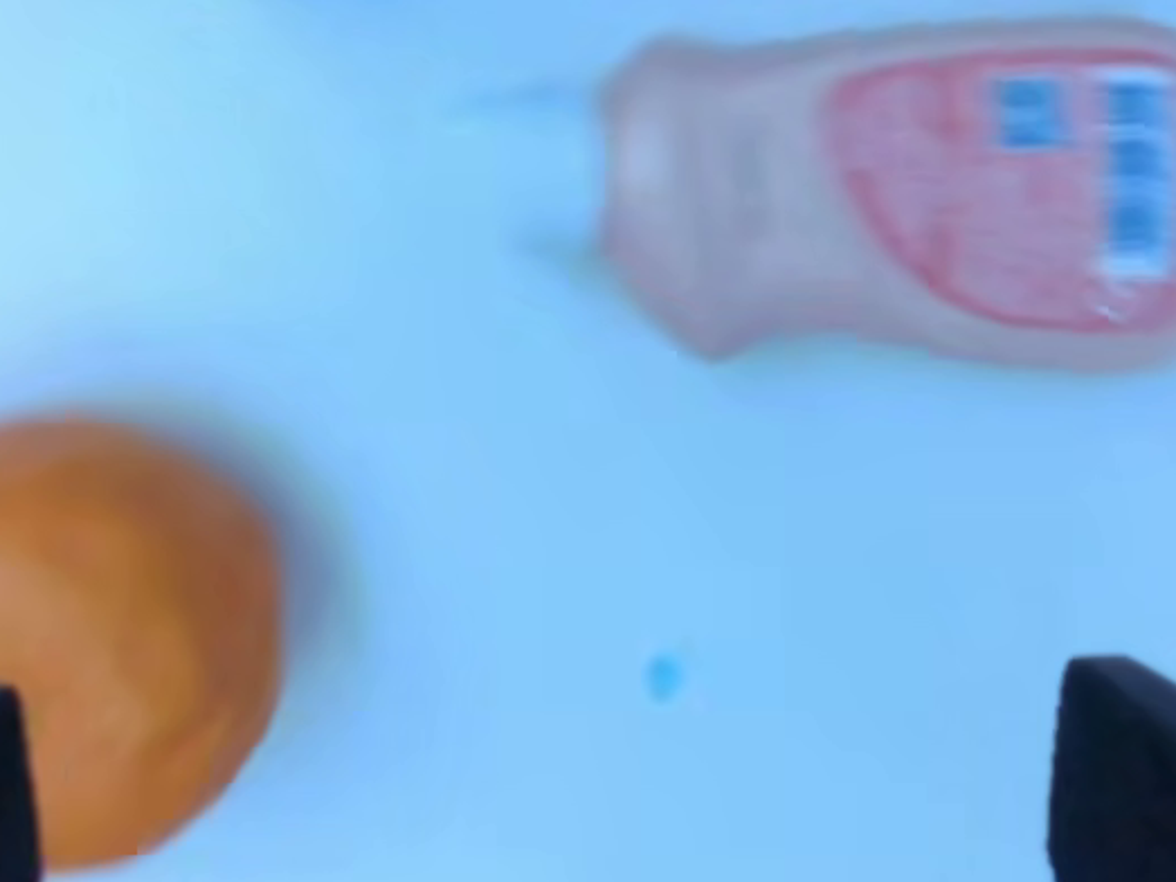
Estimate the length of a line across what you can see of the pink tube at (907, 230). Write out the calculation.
True span ≈ 4.8 cm
Edge pixels: (907, 30), (907, 343)
Apparent span = 343 - 30 = 313 px
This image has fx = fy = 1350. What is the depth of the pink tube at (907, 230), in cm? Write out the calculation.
Depth = focal length × true span / apparent span = 1350 × 4.8 / 313 = 20.7 cm
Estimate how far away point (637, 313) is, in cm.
23.4
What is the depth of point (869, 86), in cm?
20.5
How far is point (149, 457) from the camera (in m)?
0.225
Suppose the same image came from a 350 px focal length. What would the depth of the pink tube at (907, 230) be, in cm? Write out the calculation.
Depth = focal length × true span / apparent span = 350 × 4.8 / 313 = 5.4 cm
